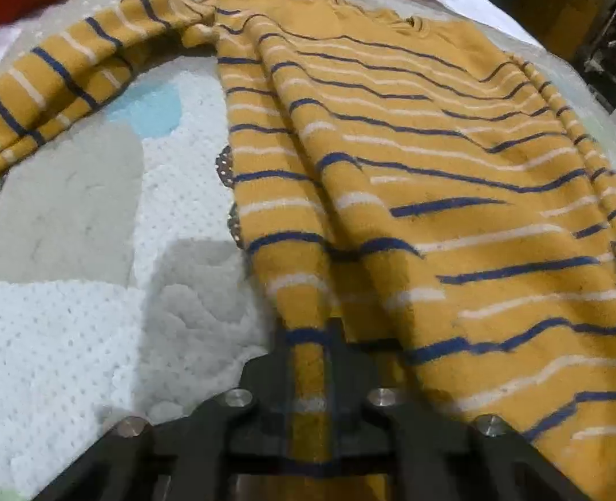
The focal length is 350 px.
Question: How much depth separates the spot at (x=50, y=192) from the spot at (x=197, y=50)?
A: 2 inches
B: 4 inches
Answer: B

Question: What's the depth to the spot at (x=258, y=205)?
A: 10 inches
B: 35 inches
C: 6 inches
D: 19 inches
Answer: C

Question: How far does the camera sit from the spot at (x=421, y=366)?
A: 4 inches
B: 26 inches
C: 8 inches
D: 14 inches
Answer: A

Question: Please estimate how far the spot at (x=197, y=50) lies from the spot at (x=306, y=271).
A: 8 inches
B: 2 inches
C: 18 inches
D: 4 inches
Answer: A

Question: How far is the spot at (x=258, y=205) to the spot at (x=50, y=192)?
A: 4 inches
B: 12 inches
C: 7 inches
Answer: A

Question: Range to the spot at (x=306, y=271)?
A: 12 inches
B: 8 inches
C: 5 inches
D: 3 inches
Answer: C

